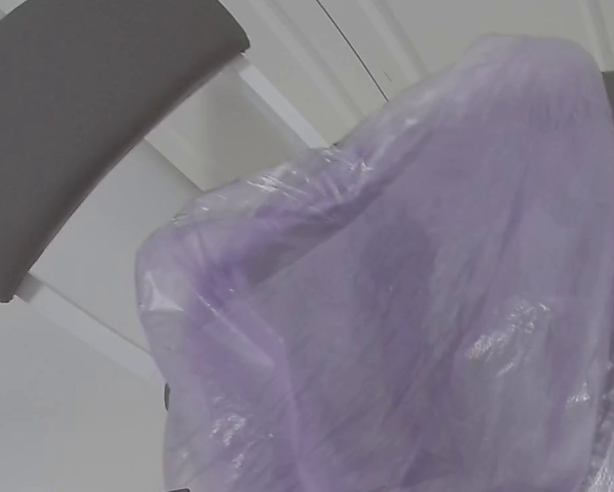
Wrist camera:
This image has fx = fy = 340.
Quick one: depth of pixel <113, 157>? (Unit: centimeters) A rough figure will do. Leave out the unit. 32
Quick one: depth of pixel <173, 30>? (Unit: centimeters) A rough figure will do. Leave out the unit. 34
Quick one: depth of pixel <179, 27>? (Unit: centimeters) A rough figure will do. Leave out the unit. 35
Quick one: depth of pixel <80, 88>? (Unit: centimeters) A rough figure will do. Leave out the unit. 30
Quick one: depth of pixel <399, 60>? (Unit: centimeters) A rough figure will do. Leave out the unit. 49
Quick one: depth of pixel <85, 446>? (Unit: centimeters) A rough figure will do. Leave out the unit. 48
